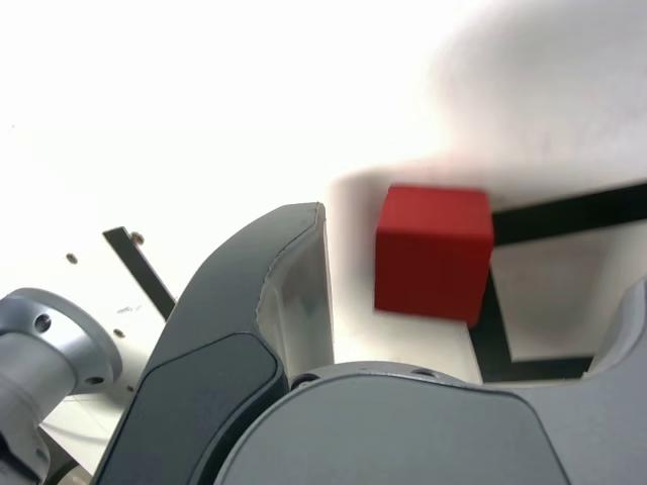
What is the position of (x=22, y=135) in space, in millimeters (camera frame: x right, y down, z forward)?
(-165, -59, 216)

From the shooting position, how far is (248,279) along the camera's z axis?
8.8 cm

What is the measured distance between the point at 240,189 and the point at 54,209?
0.434ft

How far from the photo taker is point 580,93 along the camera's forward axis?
0.447 ft

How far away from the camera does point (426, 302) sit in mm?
147

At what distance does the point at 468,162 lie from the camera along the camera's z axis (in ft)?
0.521

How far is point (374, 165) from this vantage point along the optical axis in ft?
0.559

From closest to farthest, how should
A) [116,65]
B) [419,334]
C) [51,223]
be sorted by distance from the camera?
[116,65]
[419,334]
[51,223]

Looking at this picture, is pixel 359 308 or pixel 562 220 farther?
pixel 359 308

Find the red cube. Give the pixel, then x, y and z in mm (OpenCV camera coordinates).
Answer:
(434, 254), at (39, 4, 136)

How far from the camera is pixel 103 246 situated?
0.807 feet

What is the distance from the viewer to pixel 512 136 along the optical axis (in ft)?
0.491

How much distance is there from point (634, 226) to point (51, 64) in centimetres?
26.8

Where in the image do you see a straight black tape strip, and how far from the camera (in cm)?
(143, 267), 24.6 cm

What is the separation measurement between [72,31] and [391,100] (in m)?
0.147

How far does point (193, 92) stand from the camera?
17.6 cm

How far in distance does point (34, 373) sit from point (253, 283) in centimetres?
27.0

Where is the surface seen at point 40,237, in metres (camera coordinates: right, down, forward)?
(-0.185, -0.003, 0.259)

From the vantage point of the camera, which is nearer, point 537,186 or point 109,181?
point 537,186
